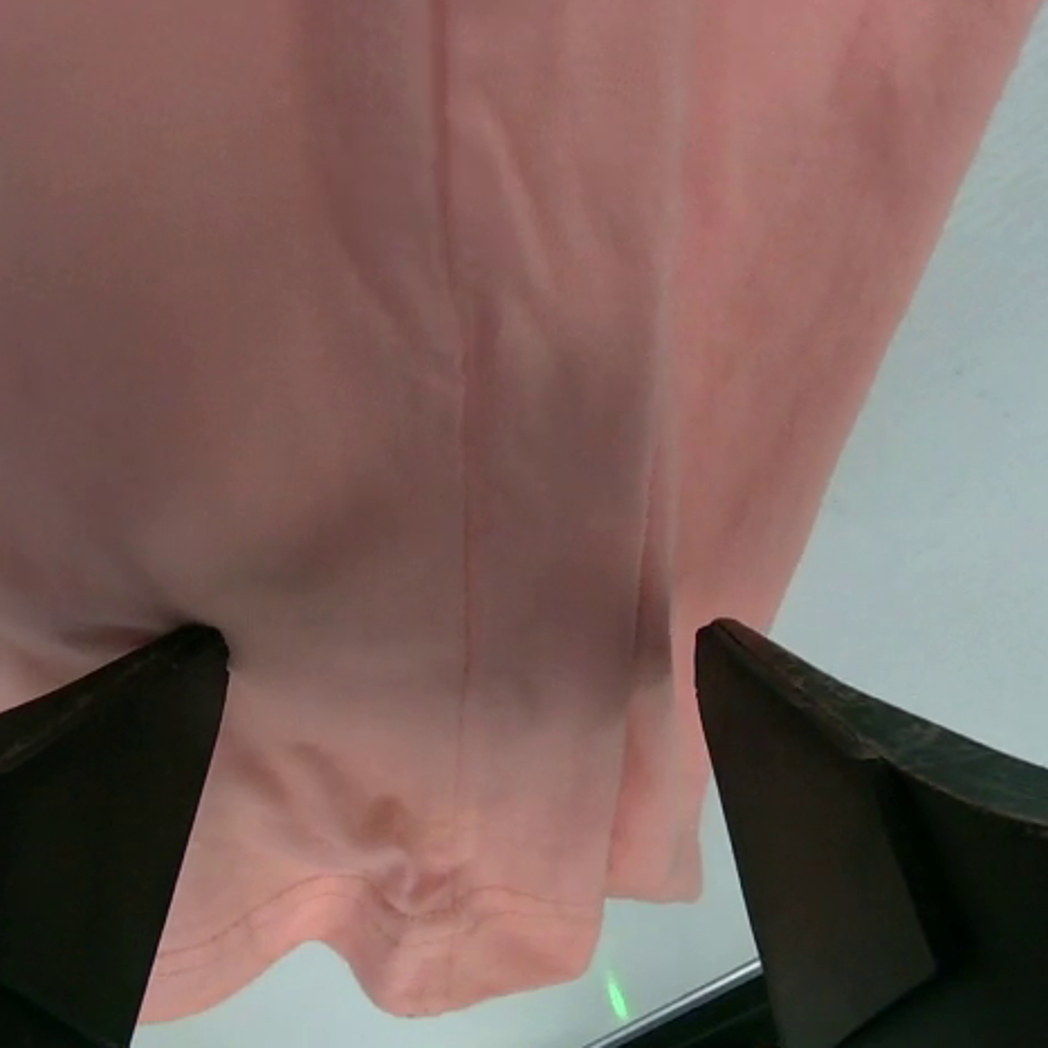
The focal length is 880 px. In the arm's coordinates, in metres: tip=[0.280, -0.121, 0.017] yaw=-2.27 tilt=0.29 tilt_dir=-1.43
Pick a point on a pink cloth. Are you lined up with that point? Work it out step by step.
Pink cloth: pixel (414, 333)
Going straight down, the gripper lands at: (449, 617)
Error right in the image ≈ -0.003 m
Error up in the image ≈ 0.053 m
Image right, in the arm's axes = (cos(yaw), sin(yaw)) = (cos(-2.27), sin(-2.27)) = (-0.644, -0.765)
Image up, in the arm's axes = (-sin(yaw), cos(yaw)) = (0.765, -0.644)
Move = error right × image right + error up × image up = -0.003 × (-0.644, -0.765) + 0.053 × (0.765, -0.644) = (0.042, -0.032) m
Target = tip + move = (0.280, -0.121) + (0.042, -0.032) = (0.322, -0.153) m
Length of the move = √(0.042² + (-0.032)²) = 0.053 m
Lined up (within 0.02 m)? 0.053 ≥ 0.02, so no
